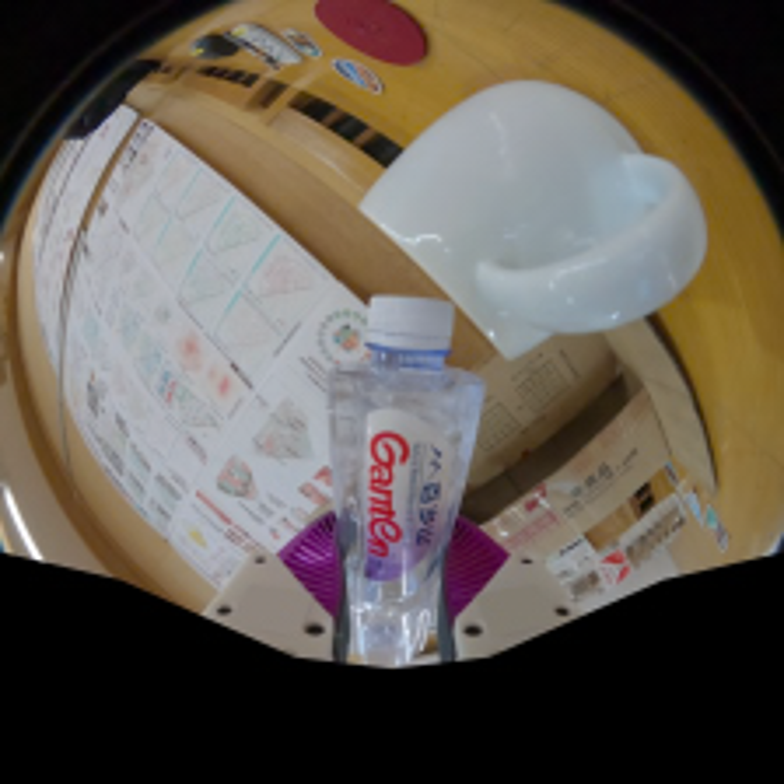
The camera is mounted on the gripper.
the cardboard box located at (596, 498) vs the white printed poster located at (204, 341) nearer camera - the cardboard box
